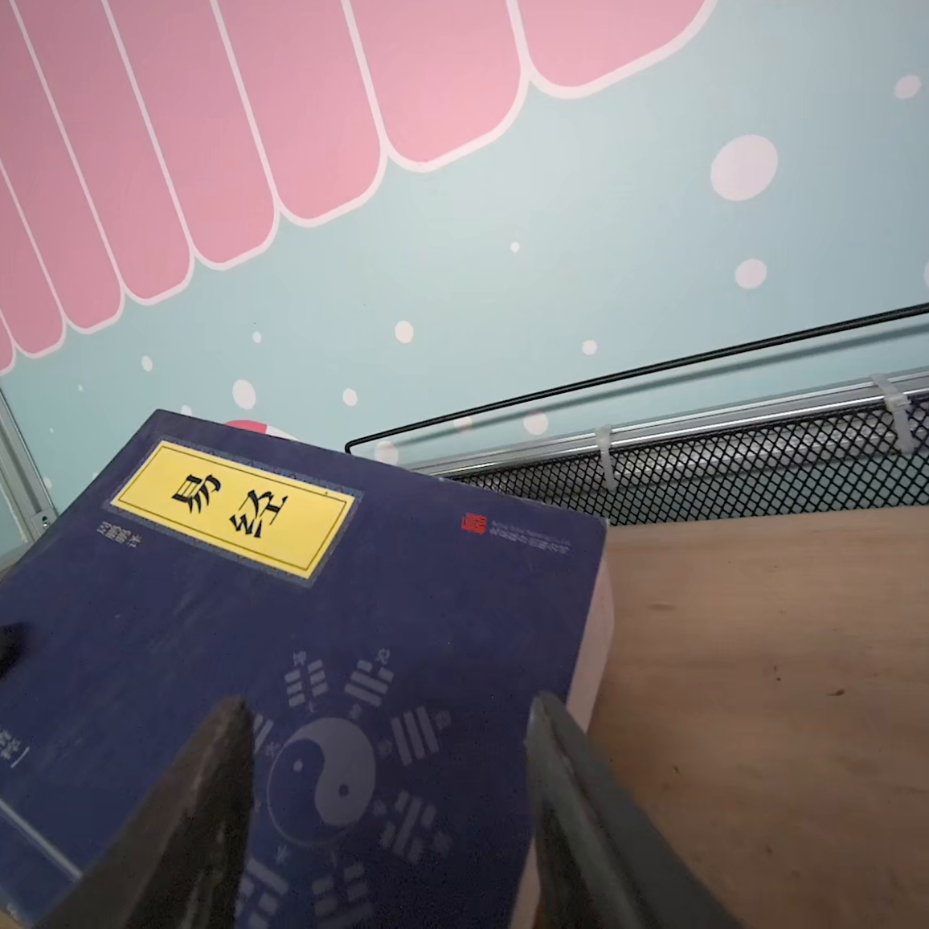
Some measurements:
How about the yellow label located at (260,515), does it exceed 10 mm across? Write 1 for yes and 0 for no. 1
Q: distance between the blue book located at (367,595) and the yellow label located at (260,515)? 0.049 m.
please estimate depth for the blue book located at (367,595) 0.150 m.
